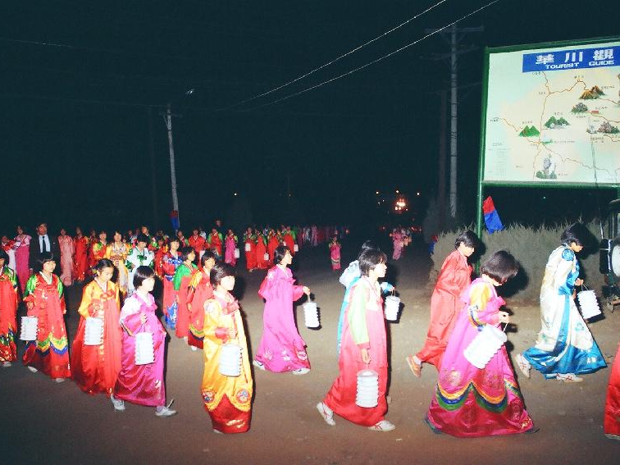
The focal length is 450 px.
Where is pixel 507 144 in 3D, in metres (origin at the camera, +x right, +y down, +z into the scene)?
(4.15, -1.85, 9.32)

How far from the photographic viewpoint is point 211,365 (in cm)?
432

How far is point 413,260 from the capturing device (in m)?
19.3

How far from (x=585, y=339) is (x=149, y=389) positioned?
5.19m

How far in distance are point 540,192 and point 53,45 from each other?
28.2 meters

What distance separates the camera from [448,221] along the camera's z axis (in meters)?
21.0

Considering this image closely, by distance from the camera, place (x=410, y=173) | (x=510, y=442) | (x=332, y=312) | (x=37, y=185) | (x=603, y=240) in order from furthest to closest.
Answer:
1. (x=410, y=173)
2. (x=37, y=185)
3. (x=332, y=312)
4. (x=603, y=240)
5. (x=510, y=442)

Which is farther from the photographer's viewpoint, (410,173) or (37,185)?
(410,173)

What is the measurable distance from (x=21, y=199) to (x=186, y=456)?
24.5 metres

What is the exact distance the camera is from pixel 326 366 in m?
6.51

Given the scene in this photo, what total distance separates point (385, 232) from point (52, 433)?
3295 centimetres

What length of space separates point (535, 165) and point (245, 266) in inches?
465

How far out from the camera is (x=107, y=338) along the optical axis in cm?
542

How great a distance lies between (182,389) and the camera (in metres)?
5.79

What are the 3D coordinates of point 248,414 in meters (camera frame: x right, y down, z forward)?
(-0.62, 1.84, 4.52)

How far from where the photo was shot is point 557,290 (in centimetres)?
546

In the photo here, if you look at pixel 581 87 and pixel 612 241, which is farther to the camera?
pixel 581 87

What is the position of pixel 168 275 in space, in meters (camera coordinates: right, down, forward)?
(-2.69, 0.83, 8.57)

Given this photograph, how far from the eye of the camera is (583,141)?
8.72 metres

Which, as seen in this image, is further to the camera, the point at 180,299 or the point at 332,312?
the point at 332,312

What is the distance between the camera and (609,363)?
6027 mm

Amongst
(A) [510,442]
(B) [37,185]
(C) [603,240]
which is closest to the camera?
(A) [510,442]

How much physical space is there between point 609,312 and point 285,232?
13.1 m
